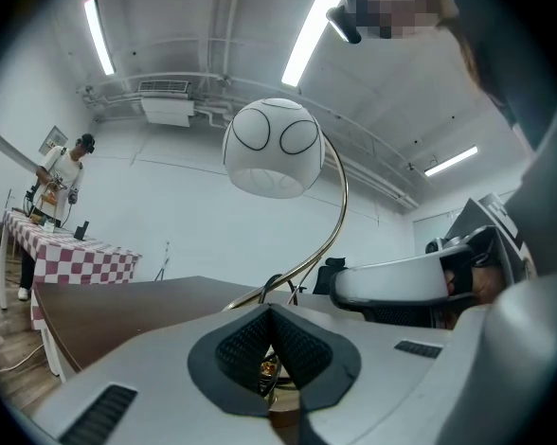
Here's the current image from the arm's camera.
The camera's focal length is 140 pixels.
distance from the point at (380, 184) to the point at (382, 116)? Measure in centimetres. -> 132
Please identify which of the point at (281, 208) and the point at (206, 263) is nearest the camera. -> point at (206, 263)
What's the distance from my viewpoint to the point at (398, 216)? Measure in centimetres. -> 325
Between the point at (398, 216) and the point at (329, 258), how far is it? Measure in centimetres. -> 276
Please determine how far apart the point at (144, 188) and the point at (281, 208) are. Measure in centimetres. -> 213
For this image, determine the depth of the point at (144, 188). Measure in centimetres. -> 160
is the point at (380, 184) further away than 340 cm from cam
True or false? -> False.
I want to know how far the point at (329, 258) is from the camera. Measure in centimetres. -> 217
